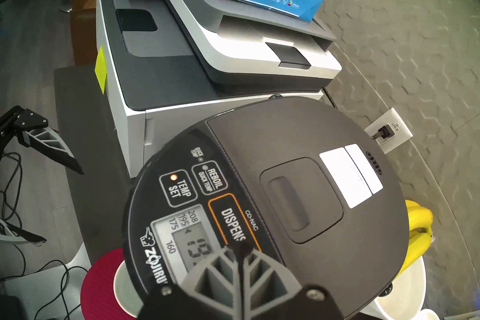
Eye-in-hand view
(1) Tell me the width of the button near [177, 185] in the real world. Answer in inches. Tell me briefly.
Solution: Maybe 0.7 inches.
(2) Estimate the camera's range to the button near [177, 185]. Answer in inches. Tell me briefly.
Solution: Approximately 5.2 inches.
